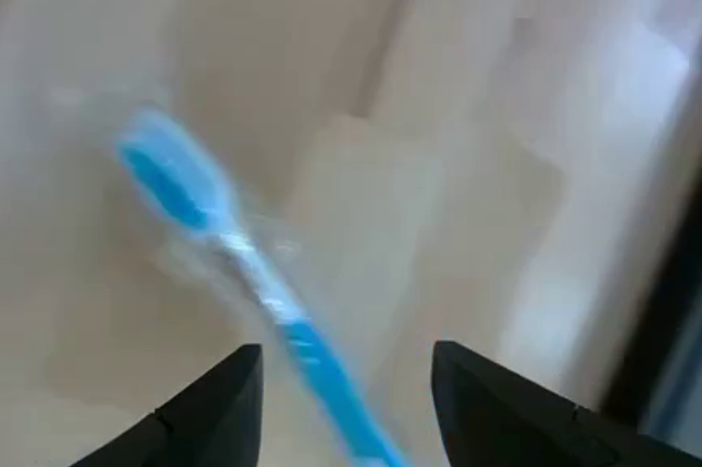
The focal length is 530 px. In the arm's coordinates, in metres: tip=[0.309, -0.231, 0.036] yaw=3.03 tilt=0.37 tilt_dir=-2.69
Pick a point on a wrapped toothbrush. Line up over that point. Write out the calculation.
Wrapped toothbrush: at (263, 301)
Spot straight below the gripper: (295, 318)
Error right in the picture: about -0.010 m
Error up in the picture: about 0.006 m
Picture right, in the arm's axes = (cos(yaw), sin(yaw)) = (cos(3.03), sin(3.03)) = (-0.994, 0.111)
Picture up, in the arm's axes = (-sin(yaw), cos(yaw)) = (-0.111, -0.994)
Move = error right * picture right + error up * picture up = -0.010 * (-0.994, 0.111) + 0.006 * (-0.111, -0.994) = (0.009, -0.007) m
Goal = tip + move = (0.309, -0.231) + (0.009, -0.007) = (0.318, -0.238) m
Length of the move = sqrt(0.009^2 + (-0.007)^2) = 0.011 m
Already lined up (within 0.02 m)? 0.011 < 0.02, so yes
